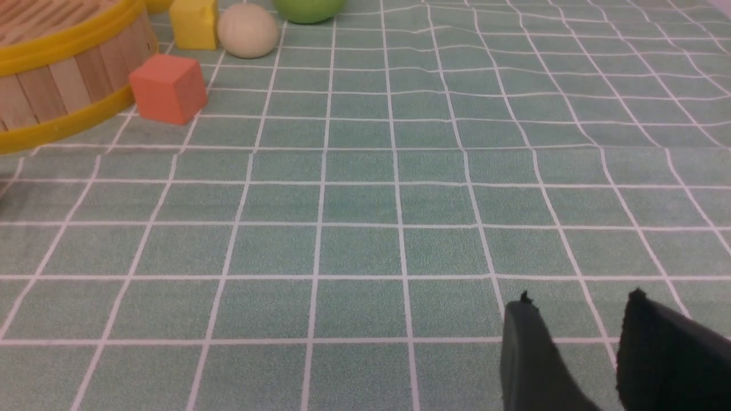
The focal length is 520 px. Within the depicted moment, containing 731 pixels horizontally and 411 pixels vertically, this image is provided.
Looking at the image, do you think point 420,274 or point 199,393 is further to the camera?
point 420,274

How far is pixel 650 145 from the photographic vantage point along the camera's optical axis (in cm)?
36.3

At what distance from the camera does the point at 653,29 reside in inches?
19.83

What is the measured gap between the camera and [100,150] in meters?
0.359

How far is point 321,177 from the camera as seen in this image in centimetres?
32.7

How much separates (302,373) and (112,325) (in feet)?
0.321

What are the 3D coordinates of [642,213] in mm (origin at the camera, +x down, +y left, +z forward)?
(-1, -156, 306)

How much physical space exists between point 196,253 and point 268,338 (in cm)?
7.2

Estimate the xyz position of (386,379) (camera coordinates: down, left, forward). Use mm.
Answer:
(72, -5, 225)

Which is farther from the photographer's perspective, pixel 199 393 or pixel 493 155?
pixel 493 155

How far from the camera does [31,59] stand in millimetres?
325

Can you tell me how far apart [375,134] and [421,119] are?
37 millimetres

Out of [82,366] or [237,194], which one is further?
[237,194]

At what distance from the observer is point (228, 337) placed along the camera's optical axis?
0.794ft

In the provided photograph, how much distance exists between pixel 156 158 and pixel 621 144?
31.8 centimetres

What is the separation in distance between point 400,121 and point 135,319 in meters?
0.213

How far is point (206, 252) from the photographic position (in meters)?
0.283

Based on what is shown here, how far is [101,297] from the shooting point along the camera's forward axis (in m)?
0.261

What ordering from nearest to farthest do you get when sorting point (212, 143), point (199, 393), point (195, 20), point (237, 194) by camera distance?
1. point (199, 393)
2. point (237, 194)
3. point (212, 143)
4. point (195, 20)

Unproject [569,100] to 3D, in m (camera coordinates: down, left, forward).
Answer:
(-0.088, -0.149, 0.401)

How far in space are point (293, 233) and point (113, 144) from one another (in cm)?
16.6

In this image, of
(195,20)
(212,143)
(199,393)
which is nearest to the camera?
(199,393)

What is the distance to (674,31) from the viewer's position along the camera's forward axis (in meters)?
0.502
